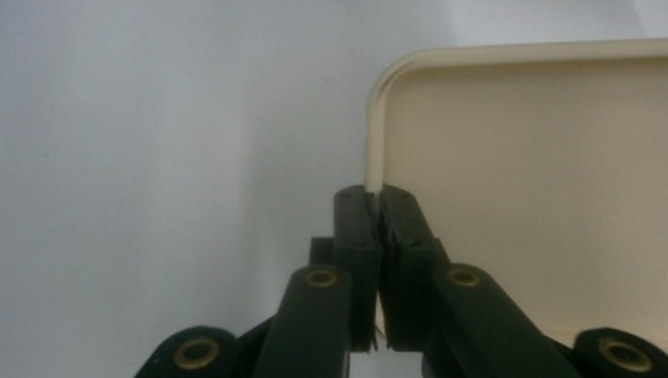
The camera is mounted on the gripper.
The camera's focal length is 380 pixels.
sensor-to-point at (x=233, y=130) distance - 172 mm
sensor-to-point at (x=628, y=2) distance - 295 mm
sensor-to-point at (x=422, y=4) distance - 231 mm
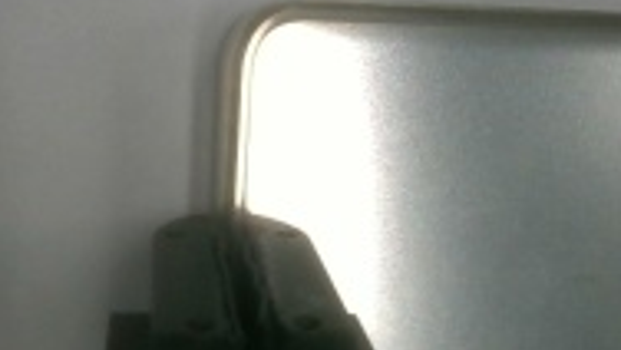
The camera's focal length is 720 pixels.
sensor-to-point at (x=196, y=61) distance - 108 mm
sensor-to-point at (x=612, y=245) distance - 140 mm
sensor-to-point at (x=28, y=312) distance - 104 mm
